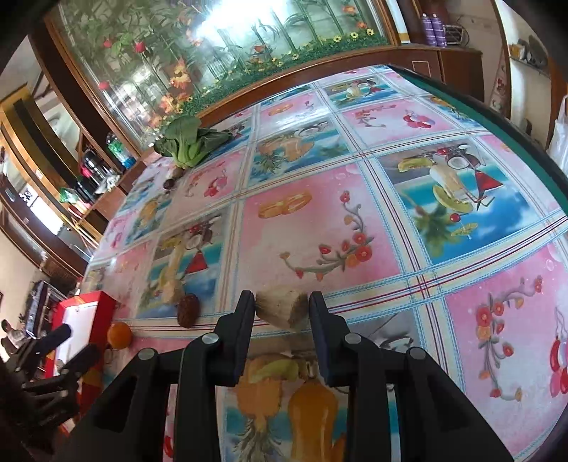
Operator: Which would the camera see as farther away: the surface at 415,375 or the tablecloth at 320,220? Answer in a sentence.
Robot: Of the surface at 415,375 and the tablecloth at 320,220, the camera is farther from the tablecloth at 320,220.
Operator: How far back from the lens is the surface at 139,189? (Unit: mm) Answer in a sentence.
Robot: Seen from the camera, the surface at 139,189 lies at a depth of 492 millimetres.
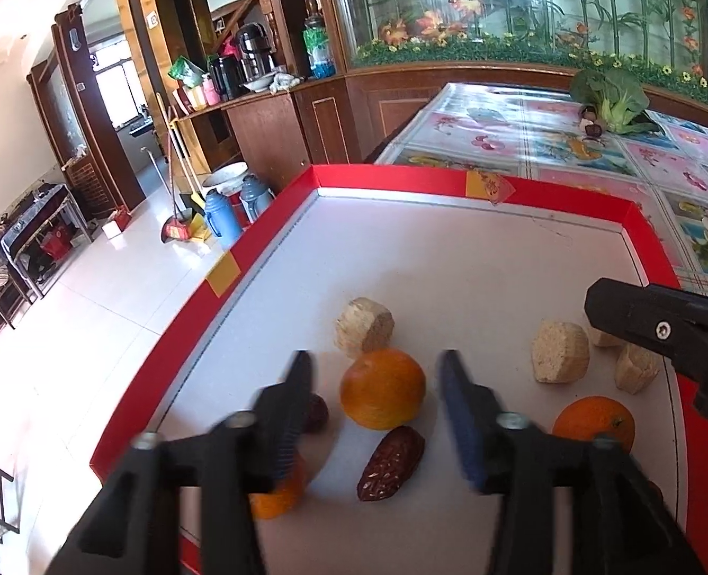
Operator: Which would the camera see as farther away: the dried date at 392,463 or the red-rimmed tray at 484,189? Answer in a sentence.
Robot: Of the dried date at 392,463 and the red-rimmed tray at 484,189, the camera is farther from the red-rimmed tray.
Operator: How far back from the lens is the pale sugarcane chunk at 363,327? (Unit: mm) Answer in a sentence.
Robot: Seen from the camera, the pale sugarcane chunk at 363,327 lies at a depth of 128 millimetres.
